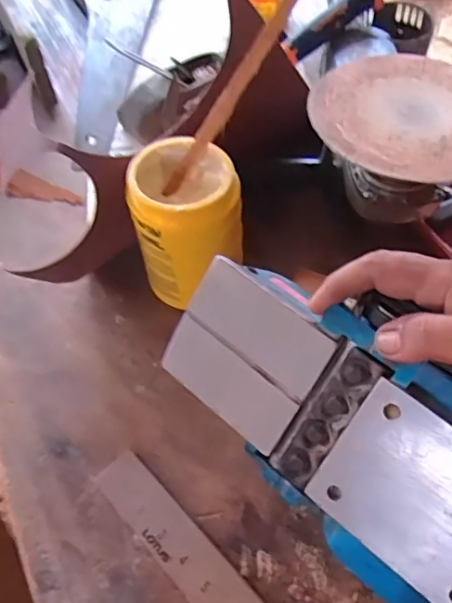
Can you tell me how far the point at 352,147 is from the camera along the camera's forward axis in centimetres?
43.6

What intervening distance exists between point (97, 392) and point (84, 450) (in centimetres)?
5.3

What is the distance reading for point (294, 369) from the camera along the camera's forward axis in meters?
0.357

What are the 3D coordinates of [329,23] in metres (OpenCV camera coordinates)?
(0.124, -0.331, 0.635)

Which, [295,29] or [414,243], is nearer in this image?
[414,243]

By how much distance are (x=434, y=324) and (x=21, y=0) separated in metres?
0.885

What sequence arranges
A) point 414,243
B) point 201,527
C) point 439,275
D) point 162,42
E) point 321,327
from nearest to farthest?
1. point 439,275
2. point 321,327
3. point 201,527
4. point 414,243
5. point 162,42

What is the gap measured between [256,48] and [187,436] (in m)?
0.325

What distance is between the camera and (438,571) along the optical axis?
324 millimetres

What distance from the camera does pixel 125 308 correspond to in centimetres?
55.3

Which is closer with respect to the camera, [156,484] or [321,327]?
[321,327]

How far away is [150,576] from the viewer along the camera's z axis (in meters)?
0.416

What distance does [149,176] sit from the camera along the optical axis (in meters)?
0.489

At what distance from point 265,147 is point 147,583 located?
41.3 centimetres

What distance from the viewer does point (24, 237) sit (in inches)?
23.72

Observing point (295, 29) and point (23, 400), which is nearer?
point (23, 400)

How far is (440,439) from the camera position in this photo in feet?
1.025

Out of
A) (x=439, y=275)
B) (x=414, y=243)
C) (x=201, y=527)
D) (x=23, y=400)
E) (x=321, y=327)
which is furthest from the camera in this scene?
(x=414, y=243)

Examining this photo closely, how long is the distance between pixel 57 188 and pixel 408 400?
0.486 m

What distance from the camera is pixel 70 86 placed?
29.17 inches

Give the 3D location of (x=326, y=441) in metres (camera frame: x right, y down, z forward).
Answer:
(0.066, 0.092, 0.357)

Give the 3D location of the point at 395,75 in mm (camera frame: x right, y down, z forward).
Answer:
(159, -211, 496)

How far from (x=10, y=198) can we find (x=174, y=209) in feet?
0.995
